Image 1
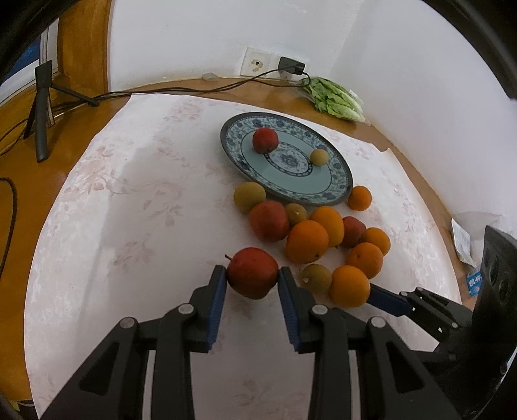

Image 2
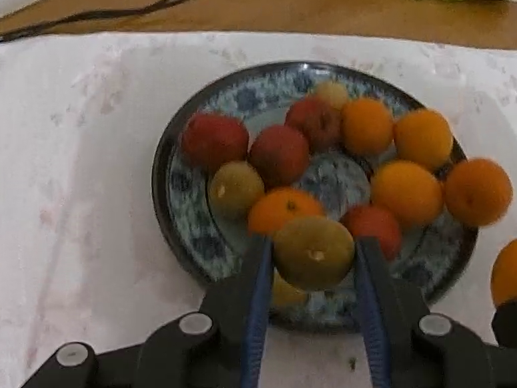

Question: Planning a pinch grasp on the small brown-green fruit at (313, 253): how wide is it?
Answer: 2.3 centimeters

